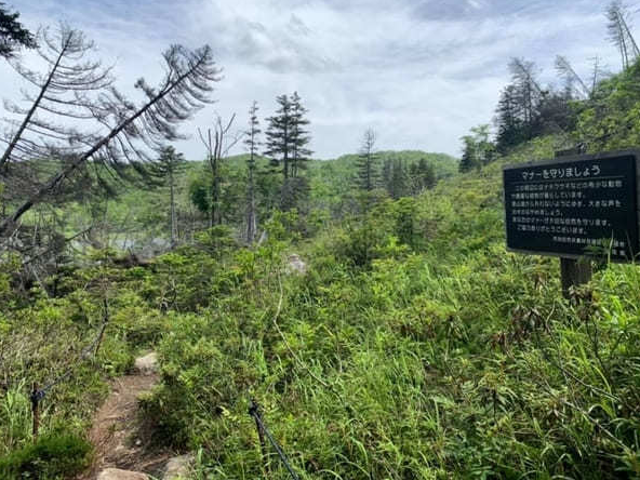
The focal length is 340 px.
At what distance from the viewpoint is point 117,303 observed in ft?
19.7

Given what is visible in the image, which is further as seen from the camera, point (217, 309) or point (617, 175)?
point (217, 309)

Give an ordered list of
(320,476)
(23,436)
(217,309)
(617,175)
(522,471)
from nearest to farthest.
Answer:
1. (522,471)
2. (320,476)
3. (617,175)
4. (23,436)
5. (217,309)

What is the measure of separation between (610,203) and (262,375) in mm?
2893

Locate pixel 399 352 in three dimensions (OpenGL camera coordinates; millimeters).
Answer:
(650, -926, -2755)

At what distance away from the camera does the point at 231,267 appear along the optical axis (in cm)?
609

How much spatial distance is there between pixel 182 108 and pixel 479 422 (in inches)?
273

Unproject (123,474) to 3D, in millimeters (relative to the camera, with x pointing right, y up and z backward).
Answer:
(-1308, -1560, -2243)

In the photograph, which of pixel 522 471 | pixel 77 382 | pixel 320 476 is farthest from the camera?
pixel 77 382

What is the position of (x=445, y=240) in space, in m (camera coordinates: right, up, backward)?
(1.95, -0.01, -5.21)

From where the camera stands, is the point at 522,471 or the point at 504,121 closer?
the point at 522,471

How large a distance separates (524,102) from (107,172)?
27937mm

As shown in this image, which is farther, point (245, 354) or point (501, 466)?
point (245, 354)

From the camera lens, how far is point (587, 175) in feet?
7.79

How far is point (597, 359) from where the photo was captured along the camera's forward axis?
5.22 ft

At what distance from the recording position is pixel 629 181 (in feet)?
7.07

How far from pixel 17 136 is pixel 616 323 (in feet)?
25.3

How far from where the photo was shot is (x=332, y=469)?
1.85 m

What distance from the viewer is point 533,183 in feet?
9.10

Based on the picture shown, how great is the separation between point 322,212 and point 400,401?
5809mm

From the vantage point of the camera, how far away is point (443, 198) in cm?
886

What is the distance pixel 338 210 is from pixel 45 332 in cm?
1074

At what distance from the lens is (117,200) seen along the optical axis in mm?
6668
